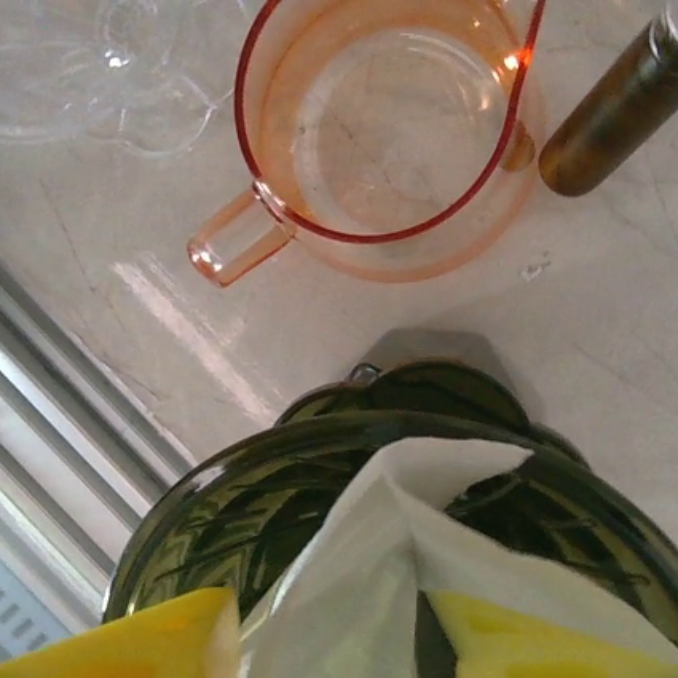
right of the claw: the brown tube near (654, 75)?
Yes
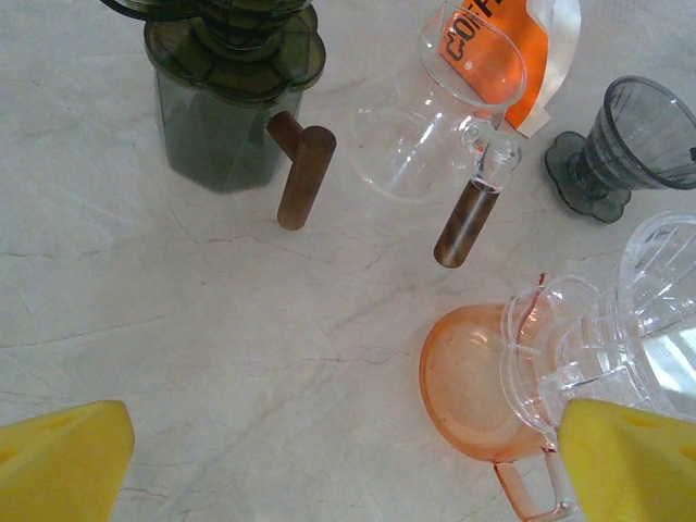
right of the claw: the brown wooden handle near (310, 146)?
No
